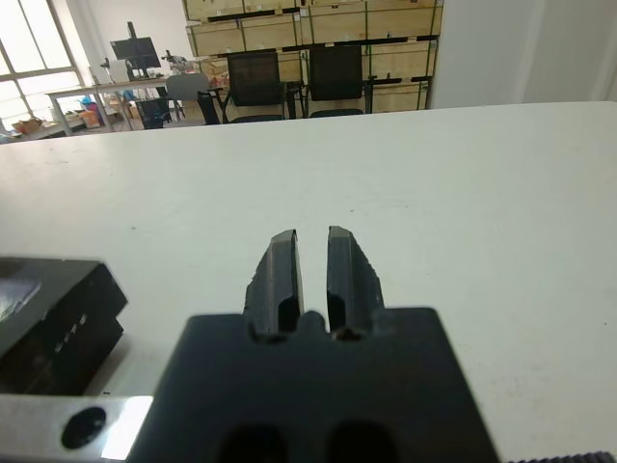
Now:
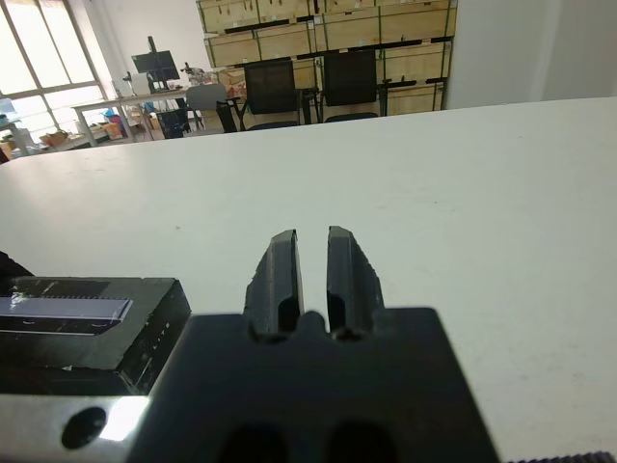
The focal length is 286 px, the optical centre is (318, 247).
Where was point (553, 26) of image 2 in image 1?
[536, 29]
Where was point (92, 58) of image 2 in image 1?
[68, 42]
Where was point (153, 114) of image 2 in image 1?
[133, 102]
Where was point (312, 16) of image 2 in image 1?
[299, 8]
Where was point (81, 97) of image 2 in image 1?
[56, 84]
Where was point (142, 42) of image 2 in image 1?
[121, 28]
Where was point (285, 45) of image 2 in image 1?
[271, 37]
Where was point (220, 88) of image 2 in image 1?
[202, 78]
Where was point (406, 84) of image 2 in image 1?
[391, 81]
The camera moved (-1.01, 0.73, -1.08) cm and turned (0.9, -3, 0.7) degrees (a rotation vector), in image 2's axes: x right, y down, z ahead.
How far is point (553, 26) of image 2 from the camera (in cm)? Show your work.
Match in image 1: (536, 29)
Lens distortion: too large to triangulate
Depth: about 188.1 cm
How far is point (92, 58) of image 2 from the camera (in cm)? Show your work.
Match in image 1: (68, 42)
Lens distortion: too large to triangulate
Depth: about 359.8 cm
